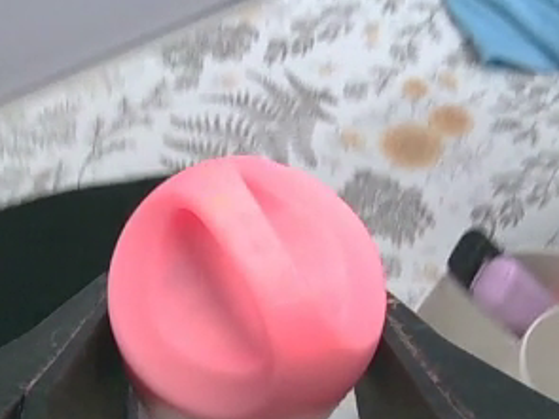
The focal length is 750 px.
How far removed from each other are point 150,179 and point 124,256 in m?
0.35

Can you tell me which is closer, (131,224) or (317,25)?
(131,224)

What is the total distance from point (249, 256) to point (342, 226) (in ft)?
0.06

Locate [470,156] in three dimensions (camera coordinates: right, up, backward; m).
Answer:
(0.129, 0.036, -0.510)

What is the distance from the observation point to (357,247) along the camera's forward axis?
115 mm

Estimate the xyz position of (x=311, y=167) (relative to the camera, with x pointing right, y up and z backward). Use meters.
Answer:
(0.021, 0.028, -0.494)

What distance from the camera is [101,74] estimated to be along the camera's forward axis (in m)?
0.53

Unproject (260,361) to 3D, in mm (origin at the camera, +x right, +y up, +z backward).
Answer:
(-3, -21, -101)

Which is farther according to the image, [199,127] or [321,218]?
[199,127]

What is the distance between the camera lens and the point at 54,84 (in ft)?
1.78

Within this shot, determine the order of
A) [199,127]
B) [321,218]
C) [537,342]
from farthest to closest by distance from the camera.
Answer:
[199,127] → [537,342] → [321,218]

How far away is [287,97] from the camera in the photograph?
1.747 ft

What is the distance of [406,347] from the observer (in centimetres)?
10.6

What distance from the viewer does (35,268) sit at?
1.340 ft

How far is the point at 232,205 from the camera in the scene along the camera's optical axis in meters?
0.11

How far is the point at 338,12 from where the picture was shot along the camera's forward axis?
0.60 m

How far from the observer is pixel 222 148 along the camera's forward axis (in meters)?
0.50

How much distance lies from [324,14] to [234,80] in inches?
4.24

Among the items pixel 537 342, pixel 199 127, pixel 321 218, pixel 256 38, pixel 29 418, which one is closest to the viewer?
pixel 29 418

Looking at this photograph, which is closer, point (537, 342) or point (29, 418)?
point (29, 418)

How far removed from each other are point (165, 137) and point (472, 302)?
0.25m

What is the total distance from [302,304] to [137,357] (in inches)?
0.99

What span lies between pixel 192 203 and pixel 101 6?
470mm
